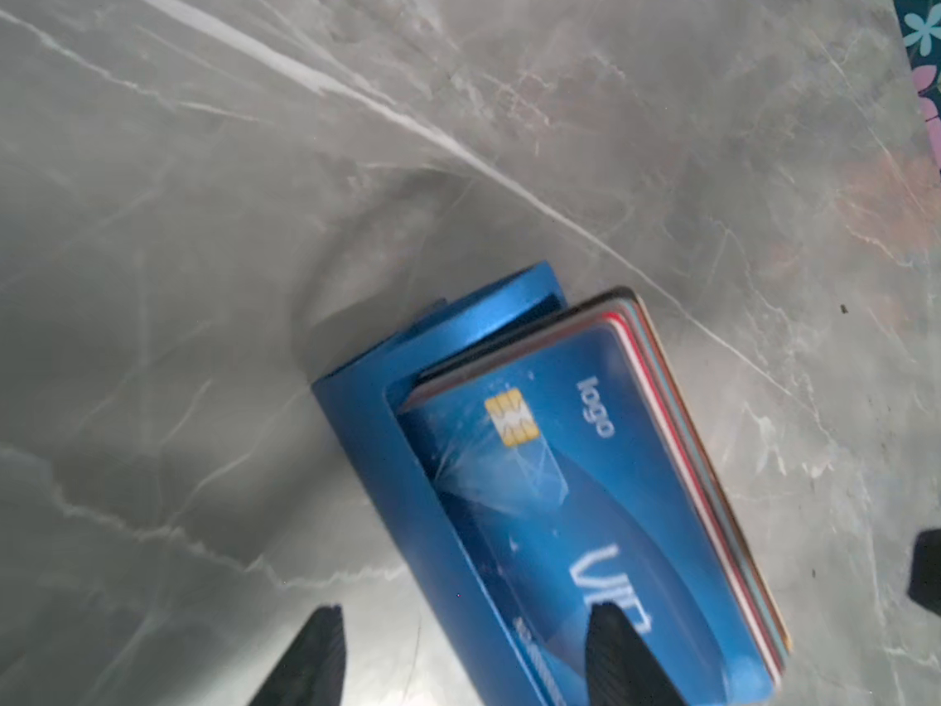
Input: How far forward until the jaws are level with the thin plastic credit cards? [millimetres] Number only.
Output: 27
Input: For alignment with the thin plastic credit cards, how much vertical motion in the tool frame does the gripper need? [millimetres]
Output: up: 2
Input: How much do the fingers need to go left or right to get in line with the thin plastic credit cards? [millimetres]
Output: right: 23
